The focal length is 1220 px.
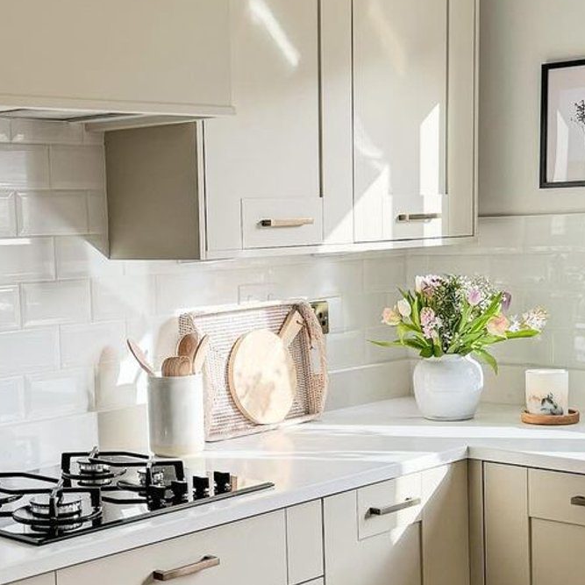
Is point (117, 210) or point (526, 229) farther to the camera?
point (526, 229)

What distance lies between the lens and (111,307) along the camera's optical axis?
2.81 meters

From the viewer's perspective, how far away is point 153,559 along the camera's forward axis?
2.16m

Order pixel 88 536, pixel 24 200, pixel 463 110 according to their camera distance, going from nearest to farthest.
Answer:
pixel 88 536, pixel 24 200, pixel 463 110

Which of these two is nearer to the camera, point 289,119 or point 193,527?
point 193,527

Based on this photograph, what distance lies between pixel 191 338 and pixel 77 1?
950 mm

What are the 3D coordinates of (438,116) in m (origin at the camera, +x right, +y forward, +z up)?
(0.38, 3.25, 0.46)

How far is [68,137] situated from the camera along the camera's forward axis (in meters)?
2.71

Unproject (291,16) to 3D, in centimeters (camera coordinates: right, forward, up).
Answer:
(0, 280, 63)

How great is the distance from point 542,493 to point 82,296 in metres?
1.12

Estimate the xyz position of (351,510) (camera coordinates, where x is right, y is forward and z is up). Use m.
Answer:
(0.12, 2.60, -0.46)

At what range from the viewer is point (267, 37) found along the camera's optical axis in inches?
108

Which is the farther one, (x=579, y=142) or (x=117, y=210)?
(x=579, y=142)

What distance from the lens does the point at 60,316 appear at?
2696 mm

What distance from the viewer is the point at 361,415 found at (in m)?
3.32

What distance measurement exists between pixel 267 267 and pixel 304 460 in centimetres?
65

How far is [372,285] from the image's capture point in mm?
3549

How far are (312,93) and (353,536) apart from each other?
1019 millimetres

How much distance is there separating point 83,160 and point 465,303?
1099mm

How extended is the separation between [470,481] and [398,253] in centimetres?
92

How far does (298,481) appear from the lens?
2522 mm

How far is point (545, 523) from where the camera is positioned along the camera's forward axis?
2.80 metres

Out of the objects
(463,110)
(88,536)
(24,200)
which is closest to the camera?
(88,536)
